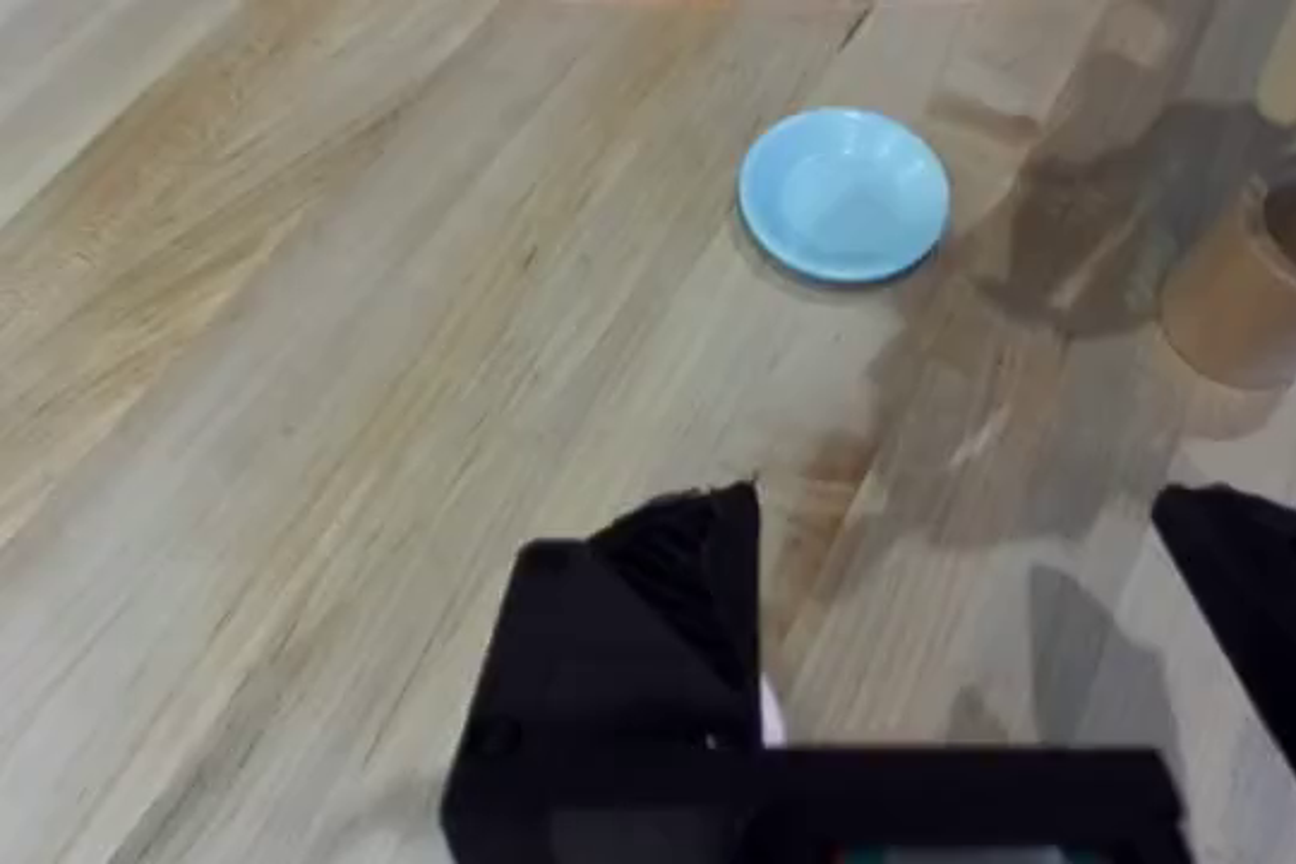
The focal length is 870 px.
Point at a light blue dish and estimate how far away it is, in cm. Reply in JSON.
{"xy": [846, 183], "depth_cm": 33.9}
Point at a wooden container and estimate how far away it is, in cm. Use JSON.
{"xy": [1278, 289], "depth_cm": 27.3}
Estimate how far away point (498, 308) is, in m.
0.315
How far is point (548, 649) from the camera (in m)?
0.121
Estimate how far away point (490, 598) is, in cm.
27.4
